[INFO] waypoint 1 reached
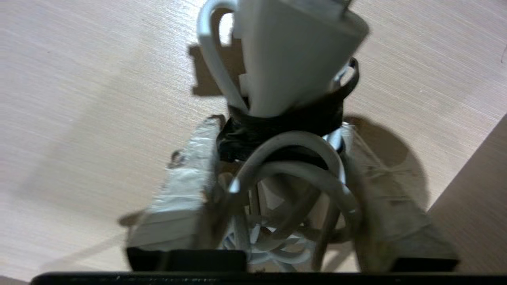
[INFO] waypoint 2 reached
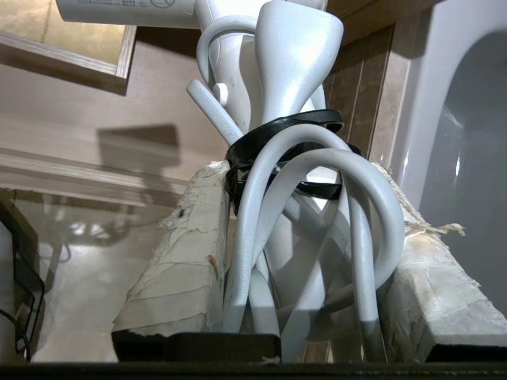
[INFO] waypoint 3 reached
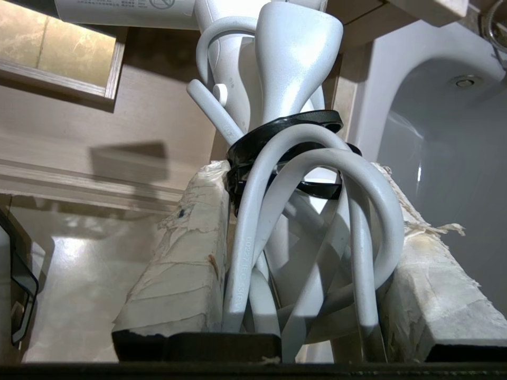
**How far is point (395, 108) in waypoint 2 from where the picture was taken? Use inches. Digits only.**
19.8

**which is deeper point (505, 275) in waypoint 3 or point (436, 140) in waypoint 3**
point (436, 140) in waypoint 3

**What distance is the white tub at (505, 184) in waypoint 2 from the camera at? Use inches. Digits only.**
34.2

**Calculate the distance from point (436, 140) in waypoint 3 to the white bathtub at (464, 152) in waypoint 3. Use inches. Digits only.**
3.5

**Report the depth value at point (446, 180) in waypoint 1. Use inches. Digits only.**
9.3

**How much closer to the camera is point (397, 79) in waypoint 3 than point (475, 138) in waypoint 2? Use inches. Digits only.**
12.8

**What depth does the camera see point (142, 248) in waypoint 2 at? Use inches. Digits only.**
35.3

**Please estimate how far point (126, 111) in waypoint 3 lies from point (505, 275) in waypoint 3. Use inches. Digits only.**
40.3

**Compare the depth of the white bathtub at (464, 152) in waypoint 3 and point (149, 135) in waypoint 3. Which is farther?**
white bathtub at (464, 152) in waypoint 3

